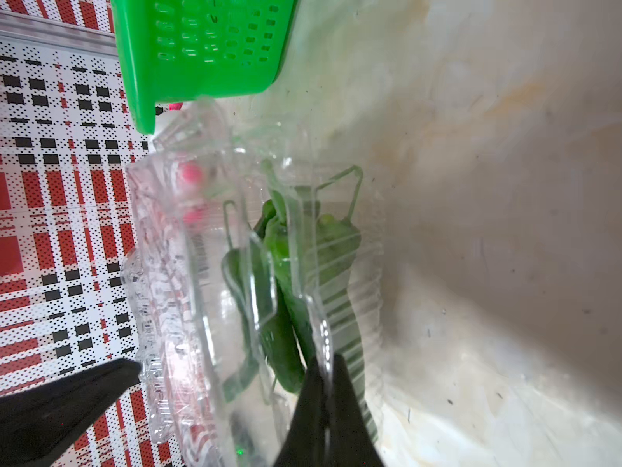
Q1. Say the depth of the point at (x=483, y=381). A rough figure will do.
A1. 4 in.

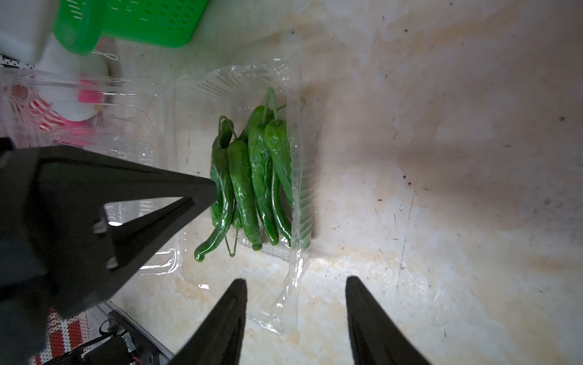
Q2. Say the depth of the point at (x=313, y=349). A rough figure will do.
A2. 8 in.

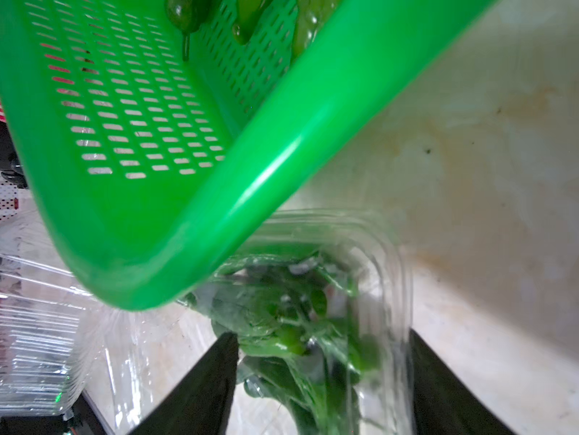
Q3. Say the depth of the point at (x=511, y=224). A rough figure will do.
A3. 4 in.

